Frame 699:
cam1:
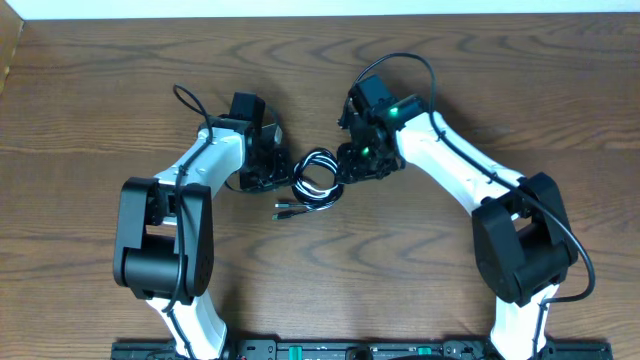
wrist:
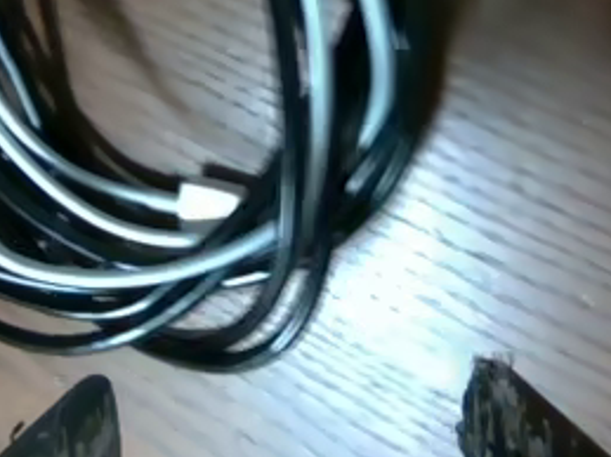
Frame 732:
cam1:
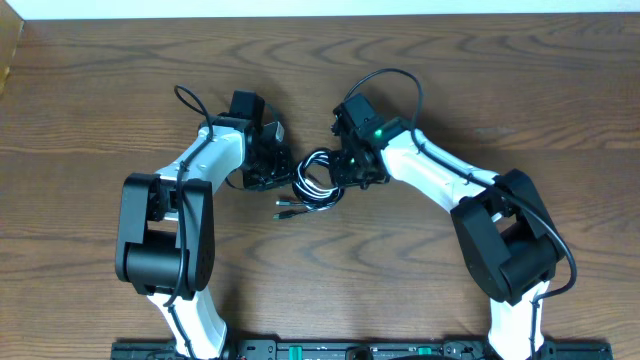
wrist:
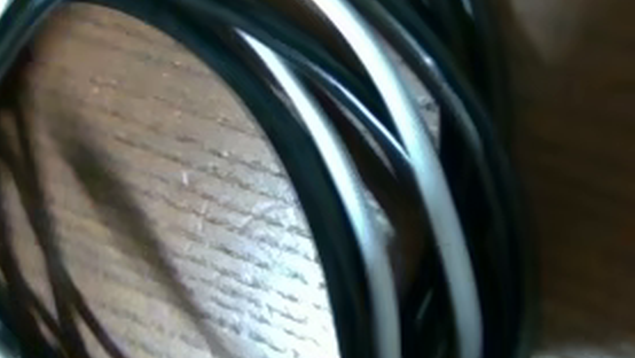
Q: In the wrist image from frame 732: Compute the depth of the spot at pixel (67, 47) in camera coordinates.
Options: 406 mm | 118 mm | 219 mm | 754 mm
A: 118 mm
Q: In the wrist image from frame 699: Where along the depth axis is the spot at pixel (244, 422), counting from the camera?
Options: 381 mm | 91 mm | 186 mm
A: 186 mm
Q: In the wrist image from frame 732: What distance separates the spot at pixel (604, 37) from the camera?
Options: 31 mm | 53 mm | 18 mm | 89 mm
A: 89 mm
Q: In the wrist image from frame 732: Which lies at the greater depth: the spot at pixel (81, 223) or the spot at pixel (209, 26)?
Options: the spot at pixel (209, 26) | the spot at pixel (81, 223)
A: the spot at pixel (81, 223)
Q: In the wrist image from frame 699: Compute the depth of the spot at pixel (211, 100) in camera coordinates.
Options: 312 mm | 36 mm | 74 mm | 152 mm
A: 152 mm
